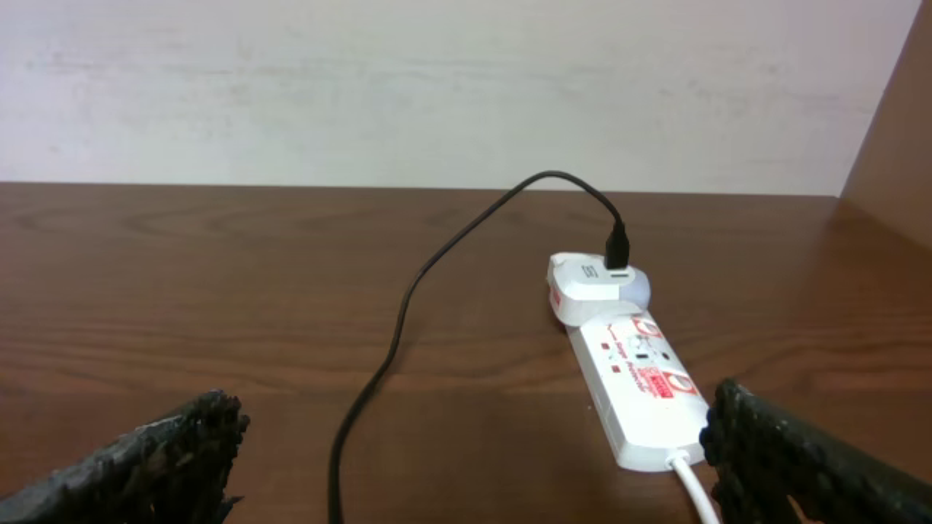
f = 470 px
Question: If the wrist turned the camera toward the socket @ (632,370), would it be turning right or left?
Answer: right

Question: From the camera's view, which side of the gripper is the socket @ (632,370) on, right or left?
Answer: right

Question: In top-left-origin pixel coordinates, is the y of the charger @ (594,288) minus the y of the socket @ (632,370) negative or positive?
Answer: negative

